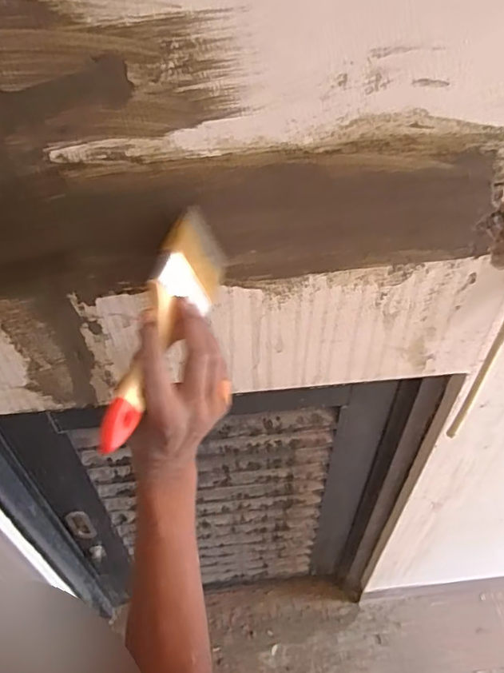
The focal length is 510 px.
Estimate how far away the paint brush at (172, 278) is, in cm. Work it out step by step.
Edges: (197, 208), (106, 454)
Physical size across the view ≈ 21.1 cm
Size in the image = √((197 - 106)² + (454 - 208)²) = 262 px
Distance from the camera = focal length × physical size / size in the image = 510 × 21.1 / 262 = 41.1 cm
